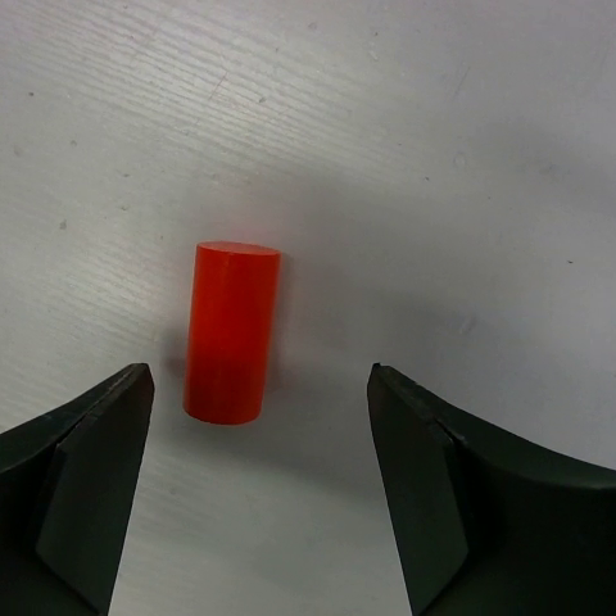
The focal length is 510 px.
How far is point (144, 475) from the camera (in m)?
0.174
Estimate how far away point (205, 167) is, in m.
0.149
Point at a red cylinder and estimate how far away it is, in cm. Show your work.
Location: (238, 275)
Opposite edges: (189, 329), (269, 337)
Apparent size = √((269 - 189)² + (337 - 329)²) = 80 px
Actual size ≈ 2.3 cm
Depth = focal length × actual size / apparent size = 510 × 2.3 / 80 = 14.7 cm
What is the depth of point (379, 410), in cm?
13.4
